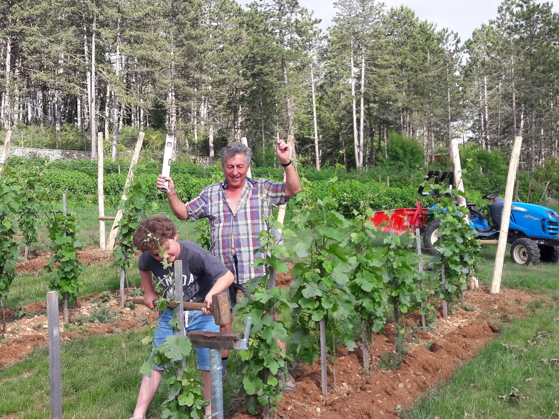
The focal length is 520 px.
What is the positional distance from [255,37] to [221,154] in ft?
102

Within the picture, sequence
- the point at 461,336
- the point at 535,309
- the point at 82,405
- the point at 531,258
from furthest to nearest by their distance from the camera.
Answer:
the point at 531,258 > the point at 535,309 > the point at 461,336 > the point at 82,405

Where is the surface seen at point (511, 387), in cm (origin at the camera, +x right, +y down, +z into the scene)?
(180, 139, 414)

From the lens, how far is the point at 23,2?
121 ft

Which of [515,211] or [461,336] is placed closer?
[461,336]

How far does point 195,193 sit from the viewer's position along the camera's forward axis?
18.8 metres

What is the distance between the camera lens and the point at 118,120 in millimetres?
38004

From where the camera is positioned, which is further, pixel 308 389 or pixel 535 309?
pixel 535 309

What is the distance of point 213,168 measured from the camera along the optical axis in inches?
895

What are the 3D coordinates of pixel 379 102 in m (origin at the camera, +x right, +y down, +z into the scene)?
(7.08, -7.66, 36.96)

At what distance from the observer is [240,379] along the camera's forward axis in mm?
3807

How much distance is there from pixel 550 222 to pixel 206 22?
32568 mm

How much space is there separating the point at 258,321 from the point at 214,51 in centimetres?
3269

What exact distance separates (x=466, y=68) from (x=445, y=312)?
156 feet

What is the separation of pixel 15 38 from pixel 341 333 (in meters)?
42.9

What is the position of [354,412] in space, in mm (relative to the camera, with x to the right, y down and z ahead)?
(520, 1424, 3698)

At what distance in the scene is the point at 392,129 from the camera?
43711 millimetres

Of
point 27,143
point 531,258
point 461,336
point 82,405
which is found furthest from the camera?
point 27,143

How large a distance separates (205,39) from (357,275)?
1208 inches

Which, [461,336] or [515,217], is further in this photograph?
[515,217]

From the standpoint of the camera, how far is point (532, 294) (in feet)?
24.5

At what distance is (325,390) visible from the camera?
13.0ft

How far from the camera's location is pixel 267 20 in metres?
32.7
